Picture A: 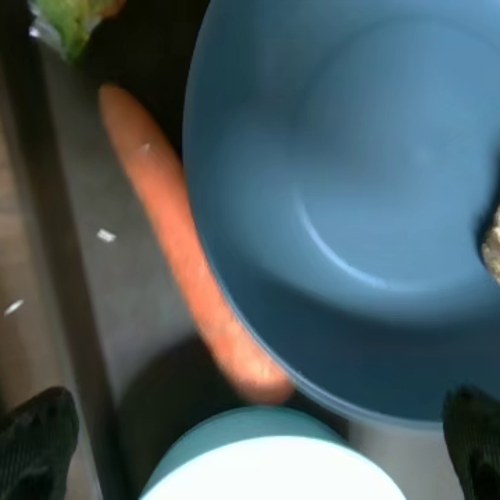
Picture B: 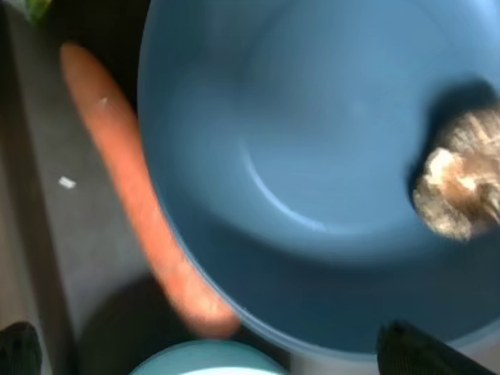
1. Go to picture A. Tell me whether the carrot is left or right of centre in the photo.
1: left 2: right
1
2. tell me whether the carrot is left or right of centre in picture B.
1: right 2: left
2
